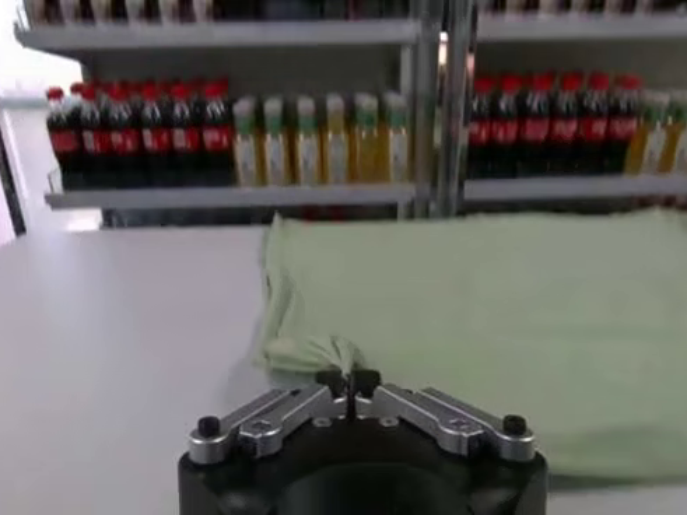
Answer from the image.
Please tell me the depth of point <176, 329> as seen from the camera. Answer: 35.9 centimeters
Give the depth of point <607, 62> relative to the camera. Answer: 141.3 centimeters
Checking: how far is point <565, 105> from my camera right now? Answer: 111.5 centimeters
